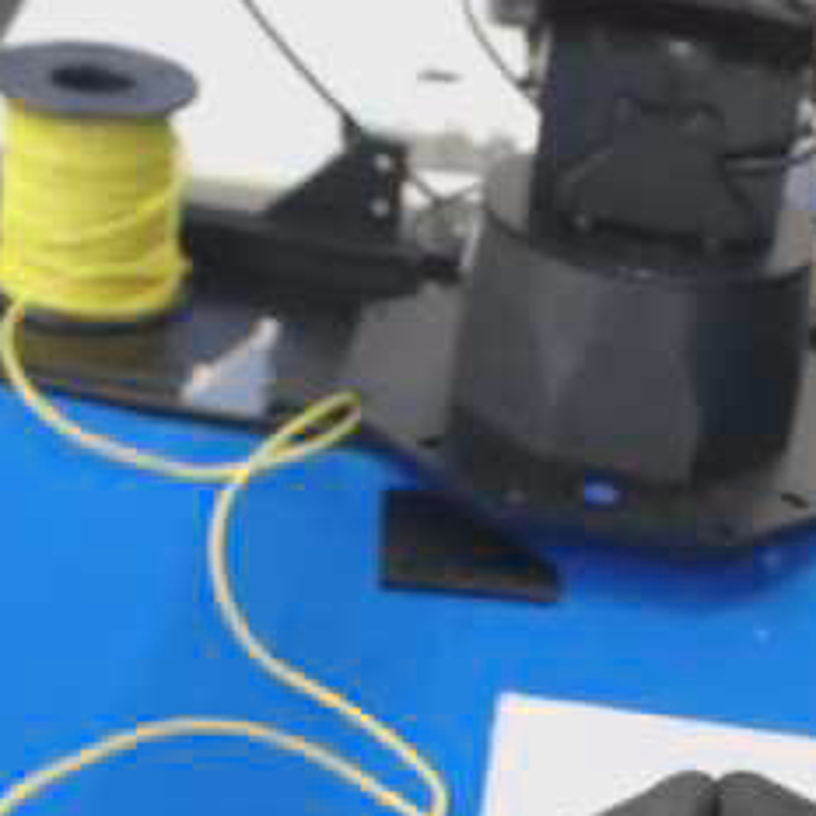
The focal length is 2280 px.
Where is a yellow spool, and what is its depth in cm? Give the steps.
Pixel: (92, 169)
Edge pixels: (81, 327), (92, 43)
Size in the image = √((92 - 81)² + (327 - 43)²) = 284 px
Actual size ≈ 10.9 cm
Depth = focal length × actual size / size in the image = 2280 × 10.9 / 284 = 87.5 cm
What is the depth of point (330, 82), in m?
1.199
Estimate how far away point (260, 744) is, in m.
0.648
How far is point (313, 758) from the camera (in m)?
0.646
